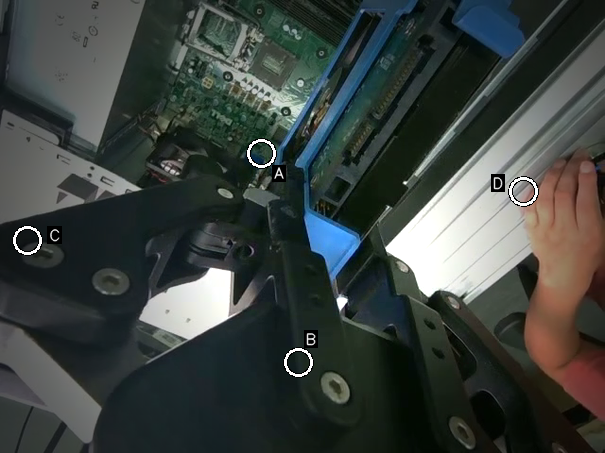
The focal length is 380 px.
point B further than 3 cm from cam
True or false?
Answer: true
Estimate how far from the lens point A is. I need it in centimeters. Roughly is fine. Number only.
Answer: 46
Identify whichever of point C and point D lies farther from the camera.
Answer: point D
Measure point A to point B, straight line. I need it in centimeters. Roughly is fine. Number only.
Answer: 42
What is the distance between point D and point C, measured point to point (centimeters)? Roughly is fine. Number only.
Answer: 55
